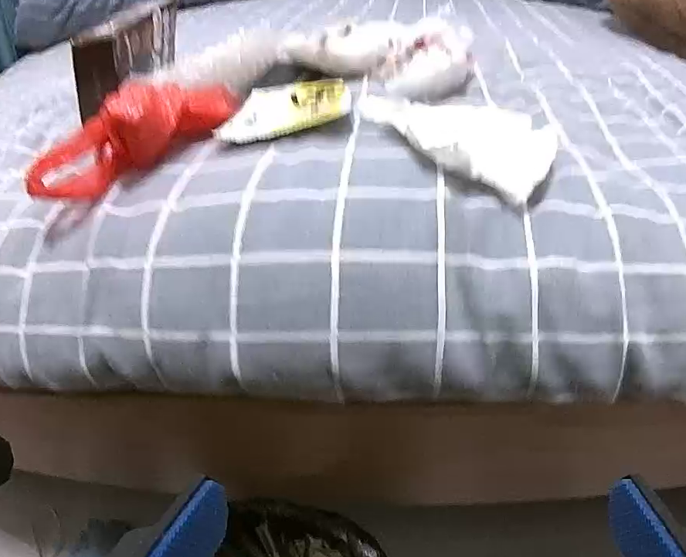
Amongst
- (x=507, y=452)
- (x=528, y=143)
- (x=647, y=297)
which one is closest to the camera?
(x=647, y=297)

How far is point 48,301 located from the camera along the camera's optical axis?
0.804 ft

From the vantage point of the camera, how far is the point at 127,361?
238 millimetres

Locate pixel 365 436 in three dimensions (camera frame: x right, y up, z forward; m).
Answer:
(0.013, -0.101, 0.294)

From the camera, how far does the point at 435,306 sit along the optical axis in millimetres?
217

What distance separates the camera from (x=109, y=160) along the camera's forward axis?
0.918 ft

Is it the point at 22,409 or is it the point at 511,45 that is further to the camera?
the point at 511,45

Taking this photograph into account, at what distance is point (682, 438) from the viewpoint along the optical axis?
0.910 feet

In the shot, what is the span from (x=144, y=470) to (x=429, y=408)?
0.271 meters

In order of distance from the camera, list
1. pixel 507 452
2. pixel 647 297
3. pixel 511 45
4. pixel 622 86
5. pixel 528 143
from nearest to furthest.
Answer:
pixel 647 297
pixel 528 143
pixel 507 452
pixel 622 86
pixel 511 45

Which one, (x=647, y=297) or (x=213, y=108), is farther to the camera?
(x=213, y=108)

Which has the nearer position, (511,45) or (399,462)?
(399,462)

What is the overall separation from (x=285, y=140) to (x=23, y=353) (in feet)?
0.685

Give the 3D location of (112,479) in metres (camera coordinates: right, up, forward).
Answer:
(-0.235, -0.184, 0.400)

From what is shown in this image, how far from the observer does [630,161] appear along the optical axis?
0.910ft

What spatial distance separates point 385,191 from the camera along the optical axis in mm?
240

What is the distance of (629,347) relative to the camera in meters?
0.203

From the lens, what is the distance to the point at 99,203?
27.1 centimetres

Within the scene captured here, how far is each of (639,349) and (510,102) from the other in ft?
0.746

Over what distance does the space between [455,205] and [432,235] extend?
0.073 feet

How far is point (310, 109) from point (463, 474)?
28.8cm

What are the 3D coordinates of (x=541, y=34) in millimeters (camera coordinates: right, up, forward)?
(256, 353, 564)

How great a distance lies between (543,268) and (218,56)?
328mm
